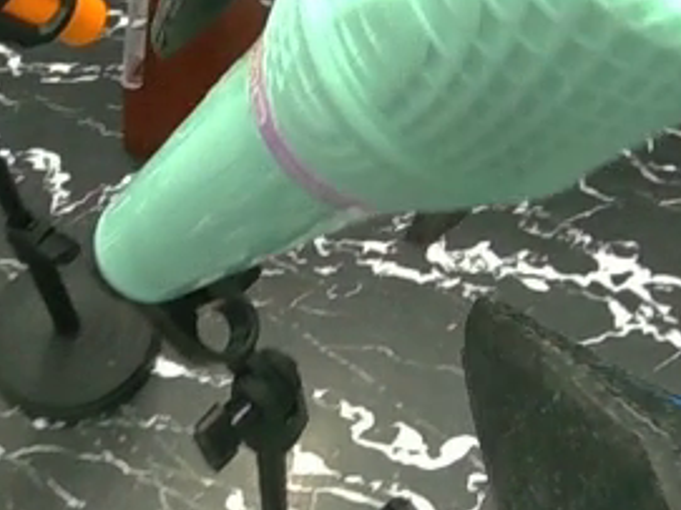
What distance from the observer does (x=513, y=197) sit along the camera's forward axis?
0.12 meters

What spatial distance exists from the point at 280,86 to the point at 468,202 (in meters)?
0.03

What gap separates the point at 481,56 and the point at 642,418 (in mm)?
38

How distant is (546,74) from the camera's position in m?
0.09

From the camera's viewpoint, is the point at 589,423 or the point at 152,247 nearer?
the point at 589,423

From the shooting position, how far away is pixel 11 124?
0.72 meters

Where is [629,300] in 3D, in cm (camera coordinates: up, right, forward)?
(-2.8, 18.2, 66.2)

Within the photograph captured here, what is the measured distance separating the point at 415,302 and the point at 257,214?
1.644ft

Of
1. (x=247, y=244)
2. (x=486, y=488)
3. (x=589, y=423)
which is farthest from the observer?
(x=486, y=488)

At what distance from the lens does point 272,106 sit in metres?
0.12

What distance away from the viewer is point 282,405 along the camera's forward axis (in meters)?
0.28

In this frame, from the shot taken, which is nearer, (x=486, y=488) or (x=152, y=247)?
(x=152, y=247)

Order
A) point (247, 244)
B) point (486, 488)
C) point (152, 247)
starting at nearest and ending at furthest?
point (247, 244)
point (152, 247)
point (486, 488)

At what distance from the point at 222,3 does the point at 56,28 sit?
0.19 m

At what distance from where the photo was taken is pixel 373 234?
68.1 cm

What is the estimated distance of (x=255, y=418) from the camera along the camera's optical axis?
0.28 metres

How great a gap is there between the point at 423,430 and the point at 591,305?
5.59 inches

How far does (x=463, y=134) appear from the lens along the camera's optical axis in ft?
0.34

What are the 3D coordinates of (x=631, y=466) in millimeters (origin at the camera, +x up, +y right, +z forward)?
(-20, 27, 99)

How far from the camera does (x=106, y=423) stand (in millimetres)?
602

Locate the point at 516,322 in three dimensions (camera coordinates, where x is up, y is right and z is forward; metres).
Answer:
(-0.009, 0.023, 0.135)

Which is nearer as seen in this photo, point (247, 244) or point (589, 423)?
point (589, 423)
